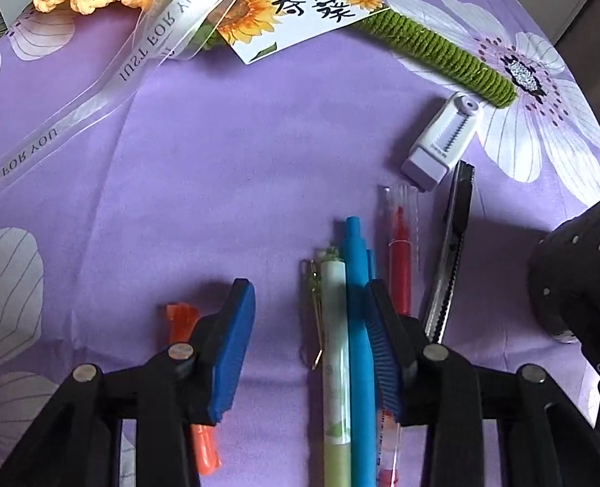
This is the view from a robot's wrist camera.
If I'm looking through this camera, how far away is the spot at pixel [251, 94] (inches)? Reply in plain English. It's about 6.5 in away.
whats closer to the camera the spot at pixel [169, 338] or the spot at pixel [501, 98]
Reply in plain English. Pretty sure it's the spot at pixel [169, 338].
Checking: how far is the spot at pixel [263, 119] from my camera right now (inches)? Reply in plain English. 6.3 in from the camera.
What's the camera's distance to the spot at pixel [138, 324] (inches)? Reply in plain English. Its depth is about 4.7 in.
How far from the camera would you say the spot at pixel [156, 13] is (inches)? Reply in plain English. 5.1 in, roughly.
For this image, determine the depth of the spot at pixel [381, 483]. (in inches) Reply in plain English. I'd say 4.3 in.
